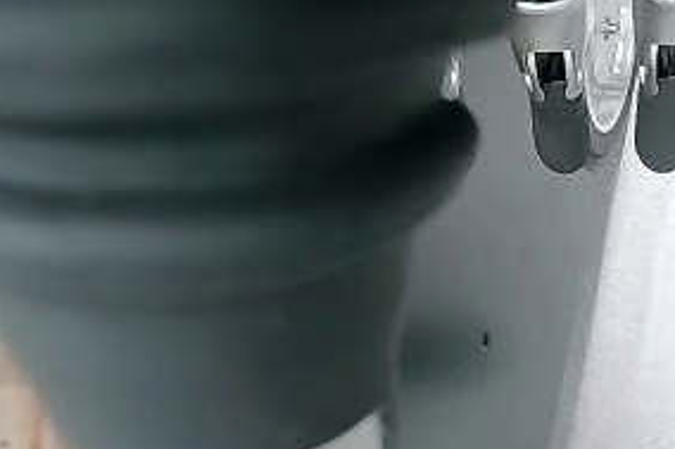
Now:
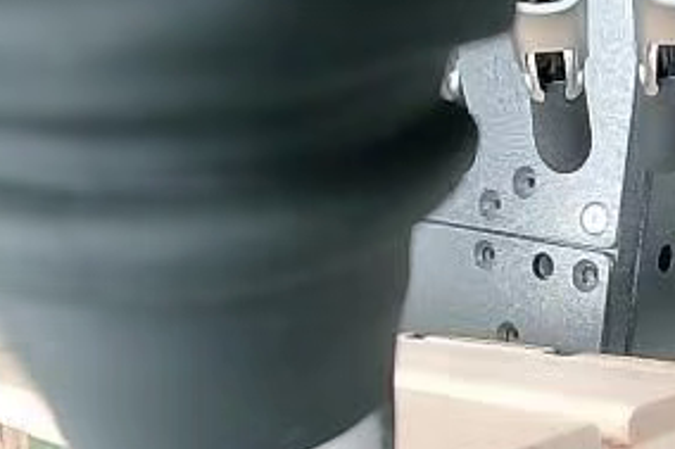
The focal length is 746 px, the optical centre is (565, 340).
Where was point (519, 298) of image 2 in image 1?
hidden
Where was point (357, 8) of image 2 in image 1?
on the gripper
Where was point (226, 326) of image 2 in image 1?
on the gripper
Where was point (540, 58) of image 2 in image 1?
on the gripper
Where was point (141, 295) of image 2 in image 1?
on the gripper
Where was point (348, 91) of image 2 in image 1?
on the gripper
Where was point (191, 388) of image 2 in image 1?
on the gripper
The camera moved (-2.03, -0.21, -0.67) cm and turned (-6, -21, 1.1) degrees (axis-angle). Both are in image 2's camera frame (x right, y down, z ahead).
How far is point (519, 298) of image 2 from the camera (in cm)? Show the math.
Same point in image 1: hidden, so can't triangulate
Depth by eye ≈ 27.4 cm
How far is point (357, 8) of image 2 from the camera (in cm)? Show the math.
Same point in image 1: it moves with the camera, so can't triangulate
Depth by eye ≈ 5.0 cm
